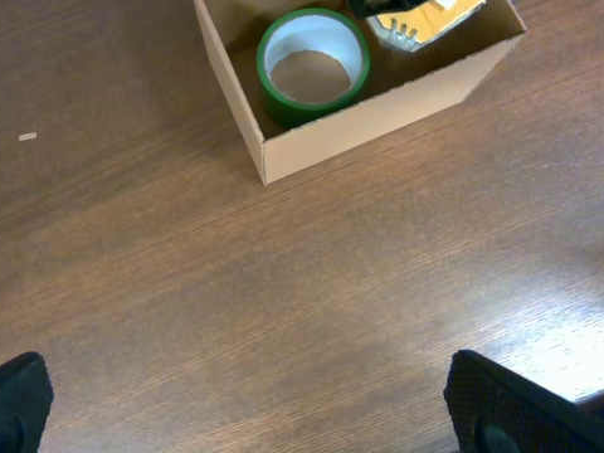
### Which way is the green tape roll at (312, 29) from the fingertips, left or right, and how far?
4.9 centimeters to the right

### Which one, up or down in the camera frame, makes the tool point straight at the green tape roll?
Up

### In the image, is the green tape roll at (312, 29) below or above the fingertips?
Above

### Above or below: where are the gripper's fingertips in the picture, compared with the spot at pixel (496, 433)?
Above

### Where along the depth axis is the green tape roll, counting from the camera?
About 34.7 centimeters

